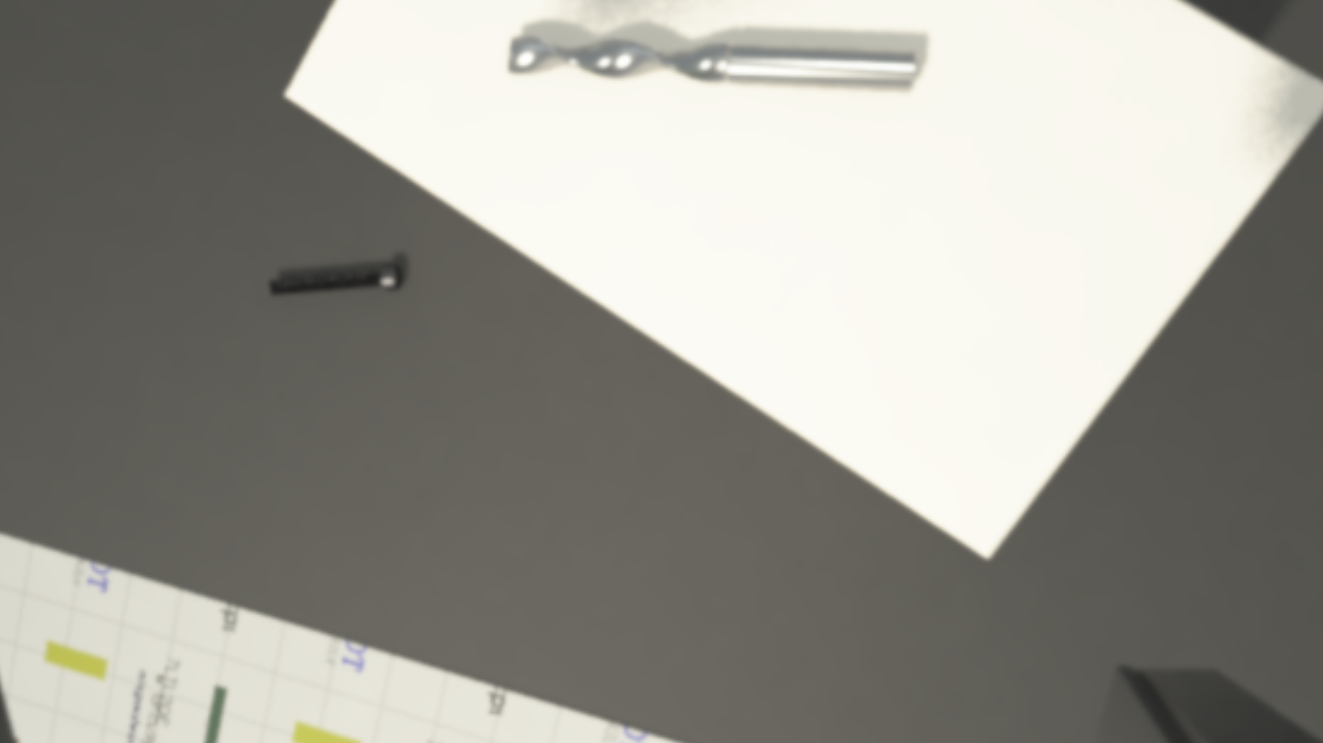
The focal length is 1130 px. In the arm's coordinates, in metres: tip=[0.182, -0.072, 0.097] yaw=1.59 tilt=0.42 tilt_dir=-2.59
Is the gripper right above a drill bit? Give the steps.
Drill bit: pixel (727, 64)
Where the gripper would land: (722, 455)
Error right in the image: about 0.004 m
Error up in the image: about 0.072 m
Image right, in the arm's axes = (cos(yaw), sin(yaw)) = (cos(1.59), sin(1.59)) = (-0.019, 1.000)
Image up, in the arm's axes = (-sin(yaw), cos(yaw)) = (-1.000, -0.019)
Move = error right * image right + error up * image up = 0.004 * (-0.019, 1.000) + 0.072 * (-1.000, -0.019) = (-0.072, 0.003) m
Goal = tip + move = (0.182, -0.072) + (-0.072, 0.003) = (0.110, -0.069) m
Distance to move = sqrt((-0.072)^2 + 0.003^2) = 0.072 m
Lined up (within 0.02 m)? 0.072 >= 0.02, so no
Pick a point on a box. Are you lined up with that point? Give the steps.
Box: pixel (802, 210)
Where the gripper would land: (722, 455)
Error right in the image: about 0.017 m
Error up in the image: about 0.050 m
Image right, in the arm's axes = (cos(yaw), sin(yaw)) = (cos(1.59), sin(1.59)) = (-0.019, 1.000)
Image up, in the arm's axes = (-sin(yaw), cos(yaw)) = (-1.000, -0.019)
Move = error right * image right + error up * image up = 0.017 * (-0.019, 1.000) + 0.050 * (-1.000, -0.019) = (-0.050, 0.016) m
Goal = tip + move = (0.182, -0.072) + (-0.050, 0.016) = (0.132, -0.056) m
Distance to move = sqrt((-0.050)^2 + 0.016^2) = 0.052 m
Lined up (within 0.02 m)? 0.052 >= 0.02, so no
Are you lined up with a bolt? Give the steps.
Bolt: pixel (338, 282)
Where the gripper would land: (722, 455)
Error right in the image: about -0.091 m
Error up in the image: about 0.038 m
Image right, in the arm's axes = (cos(yaw), sin(yaw)) = (cos(1.59), sin(1.59)) = (-0.019, 1.000)
Image up, in the arm's axes = (-sin(yaw), cos(yaw)) = (-1.000, -0.019)
Move = error right * image right + error up * image up = -0.091 * (-0.019, 1.000) + 0.038 * (-1.000, -0.019) = (-0.036, -0.092) m
Goal = tip + move = (0.182, -0.072) + (-0.036, -0.092) = (0.146, -0.164) m
Distance to move = sqrt((-0.036)^2 + (-0.092)^2) = 0.099 m
Lined up (within 0.02 m)? 0.099 >= 0.02, so no
